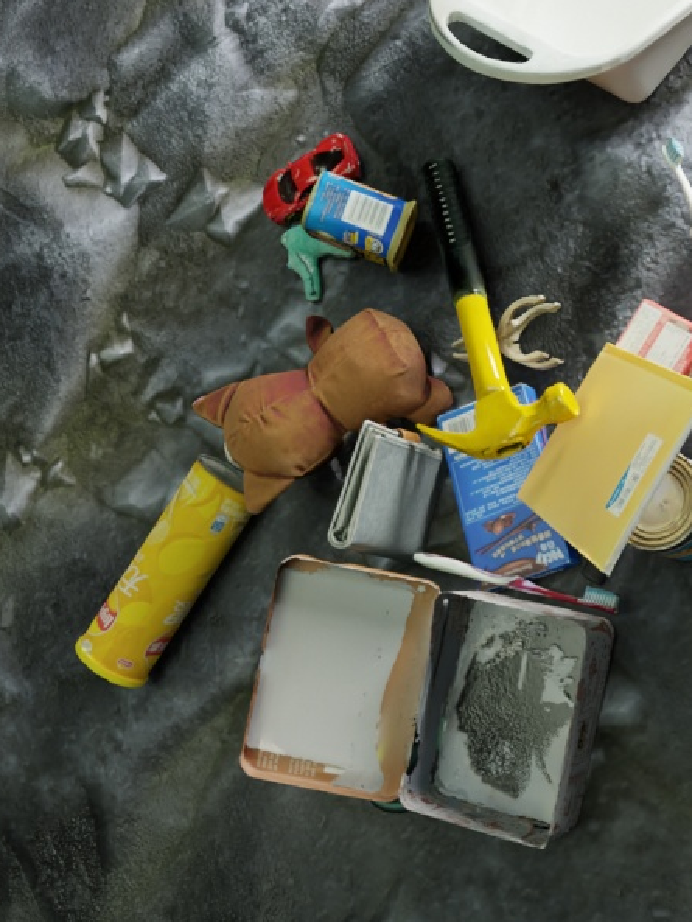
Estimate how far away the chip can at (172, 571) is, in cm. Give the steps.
Opposite edges: (237, 469), (100, 678)
True span parallel to the image plane: about 22.5 cm
Span in pixels = sqrt((237 - 100)^2 + (678 - 469)^2) = 250 px
Focal length: about 1430 px
Depth = focal length * true span / span in pixels = 1430 * 22.5 / 250 = 128.7 cm
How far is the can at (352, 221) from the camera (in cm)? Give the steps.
Opposite edges: (308, 200), (410, 237)
True span parallel to the image plane: about 9.3 cm
Span in pixels = sqrt((410 - 308)^2 + (237 - 200)^2) = 109 px
Depth = focal length * true span / span in pixels = 1430 * 9.3 / 109 = 122.0 cm
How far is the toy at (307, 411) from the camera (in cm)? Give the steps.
Opposite edges: (225, 450), (421, 345)
True span parallel to the image plane: about 19.0 cm
Span in pixels = sqrt((421 - 225)^2 + (450 - 345)^2) = 222 px
Depth = focal length * true span / span in pixels = 1430 * 19.0 / 222 = 122.4 cm
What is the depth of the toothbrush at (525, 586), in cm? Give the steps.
Opposite edges: (413, 560), (618, 603)
True span parallel to the image plane: about 16.7 cm
Span in pixels = sqrt((618 - 413)^2 + (603 - 560)^2) = 209 px
Depth = focal length * true span / span in pixels = 1430 * 16.7 / 209 = 114.3 cm
